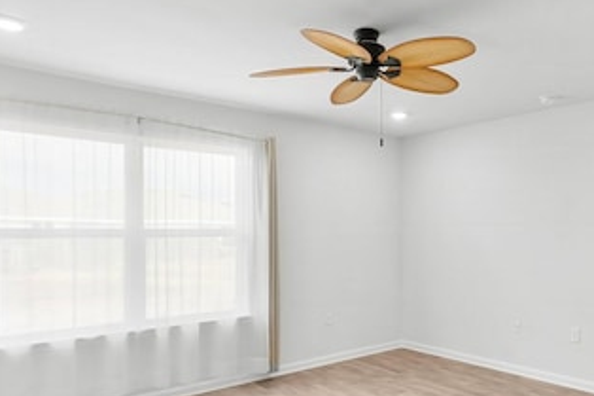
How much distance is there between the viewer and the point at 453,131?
5.38 metres

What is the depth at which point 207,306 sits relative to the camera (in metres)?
4.66

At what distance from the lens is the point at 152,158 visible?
4488 millimetres

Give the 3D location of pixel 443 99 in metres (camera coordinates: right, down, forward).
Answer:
(1.29, -0.85, 4.22)

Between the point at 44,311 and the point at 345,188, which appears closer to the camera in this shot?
the point at 44,311

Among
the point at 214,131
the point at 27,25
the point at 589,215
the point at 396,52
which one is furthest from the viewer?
the point at 214,131

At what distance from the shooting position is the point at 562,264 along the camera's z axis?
4.16m

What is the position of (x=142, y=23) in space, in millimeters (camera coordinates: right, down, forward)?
(-797, -948, 3074)

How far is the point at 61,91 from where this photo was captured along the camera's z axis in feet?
13.8

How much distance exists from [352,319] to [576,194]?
2720 millimetres

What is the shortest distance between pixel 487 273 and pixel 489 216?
23.4 inches

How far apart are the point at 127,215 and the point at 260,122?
149 cm

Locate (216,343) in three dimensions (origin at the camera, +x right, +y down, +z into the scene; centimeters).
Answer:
(-67, 132, 468)

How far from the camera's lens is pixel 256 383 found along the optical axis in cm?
475

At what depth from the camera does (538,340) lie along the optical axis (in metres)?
4.32

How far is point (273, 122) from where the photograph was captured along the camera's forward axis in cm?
514

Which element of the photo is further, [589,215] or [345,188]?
[345,188]

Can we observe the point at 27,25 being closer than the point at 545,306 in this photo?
Yes

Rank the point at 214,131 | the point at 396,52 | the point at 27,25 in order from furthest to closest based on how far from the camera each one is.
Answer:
the point at 214,131 > the point at 27,25 > the point at 396,52

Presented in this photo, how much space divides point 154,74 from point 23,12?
1081mm

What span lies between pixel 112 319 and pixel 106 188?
1.02 meters

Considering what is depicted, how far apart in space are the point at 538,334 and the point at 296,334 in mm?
2405

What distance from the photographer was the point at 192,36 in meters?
3.21
